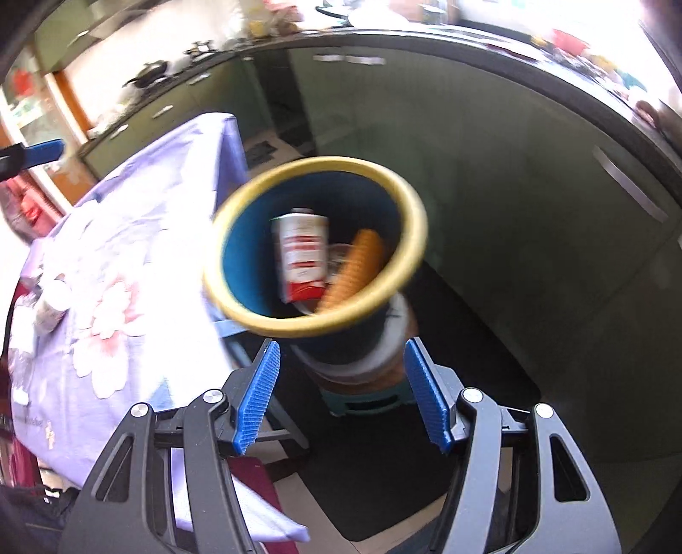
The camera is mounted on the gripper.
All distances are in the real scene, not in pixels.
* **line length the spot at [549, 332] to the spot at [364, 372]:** 463 millimeters
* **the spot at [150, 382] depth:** 146 millimeters
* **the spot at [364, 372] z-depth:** 423 millimeters
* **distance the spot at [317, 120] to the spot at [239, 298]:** 955 millimeters
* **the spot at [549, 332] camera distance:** 471 millimeters
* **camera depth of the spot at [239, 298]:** 277 millimeters
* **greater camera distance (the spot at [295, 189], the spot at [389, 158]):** The spot at [389, 158]
